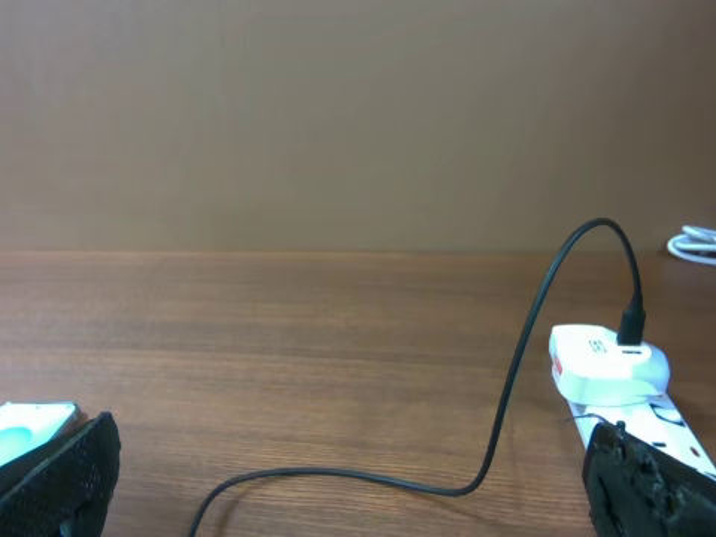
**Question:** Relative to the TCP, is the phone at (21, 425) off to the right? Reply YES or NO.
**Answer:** NO

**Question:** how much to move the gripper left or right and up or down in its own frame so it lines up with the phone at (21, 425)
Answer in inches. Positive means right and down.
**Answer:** -9.8, 7.3

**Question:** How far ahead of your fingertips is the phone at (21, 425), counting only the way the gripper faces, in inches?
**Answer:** 8.0

